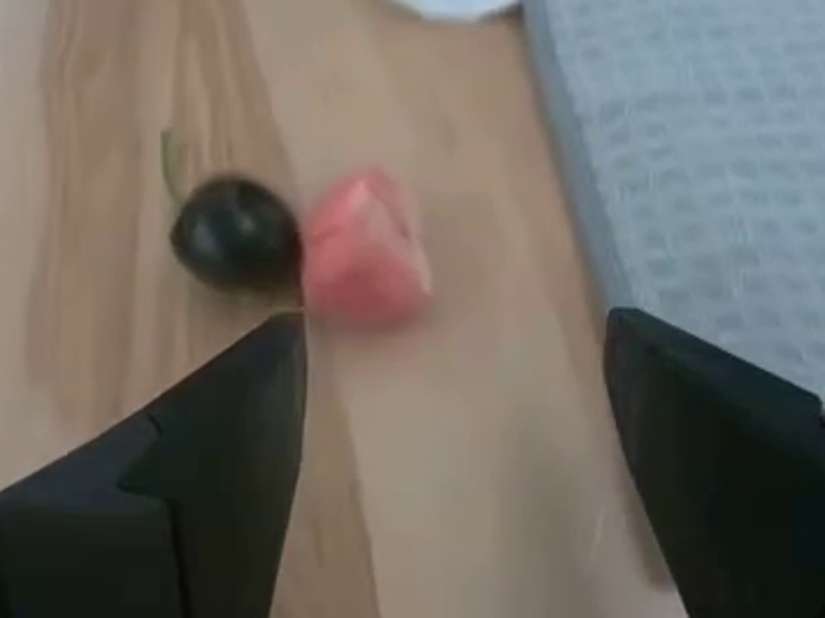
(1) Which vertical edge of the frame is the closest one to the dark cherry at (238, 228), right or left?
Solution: left
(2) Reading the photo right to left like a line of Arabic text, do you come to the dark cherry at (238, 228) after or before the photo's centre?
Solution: after
